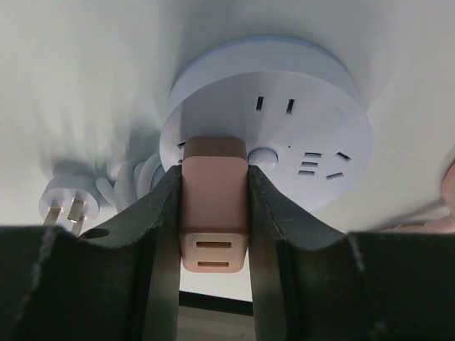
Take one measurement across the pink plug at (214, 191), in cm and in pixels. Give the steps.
Real span ~ 5.7 cm
Edges: (214, 137), (214, 272)
Apparent span = 272 - 137 = 135 px
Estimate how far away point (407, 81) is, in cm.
16.2
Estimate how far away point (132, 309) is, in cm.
6.2
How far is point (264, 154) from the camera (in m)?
0.157
